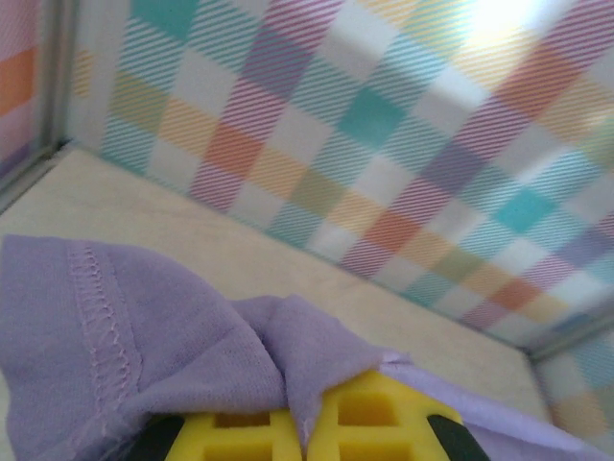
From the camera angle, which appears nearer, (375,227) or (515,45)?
(515,45)

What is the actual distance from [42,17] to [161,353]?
0.642 m

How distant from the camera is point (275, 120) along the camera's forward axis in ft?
2.075

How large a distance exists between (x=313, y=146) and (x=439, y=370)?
1.670 ft

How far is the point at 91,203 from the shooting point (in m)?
0.607

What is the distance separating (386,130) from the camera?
0.626 metres

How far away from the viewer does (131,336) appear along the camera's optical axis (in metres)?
0.091

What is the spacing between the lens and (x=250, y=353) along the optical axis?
0.077 metres

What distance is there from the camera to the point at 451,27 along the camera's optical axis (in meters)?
0.518

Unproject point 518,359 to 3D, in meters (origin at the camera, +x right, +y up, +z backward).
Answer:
(0.535, -0.315, -0.919)

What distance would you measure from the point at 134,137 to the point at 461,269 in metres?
0.711

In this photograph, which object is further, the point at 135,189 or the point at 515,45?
the point at 135,189

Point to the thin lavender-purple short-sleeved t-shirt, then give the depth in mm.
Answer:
(144, 327), 92 mm

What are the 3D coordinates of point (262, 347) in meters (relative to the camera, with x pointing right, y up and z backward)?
(-0.008, -0.025, -0.080)

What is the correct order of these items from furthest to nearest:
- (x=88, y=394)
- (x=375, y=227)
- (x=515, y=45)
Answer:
(x=375, y=227) > (x=515, y=45) > (x=88, y=394)

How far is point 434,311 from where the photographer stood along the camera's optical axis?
0.915m

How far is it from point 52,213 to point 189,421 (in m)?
0.615

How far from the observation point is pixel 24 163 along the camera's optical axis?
0.626 meters
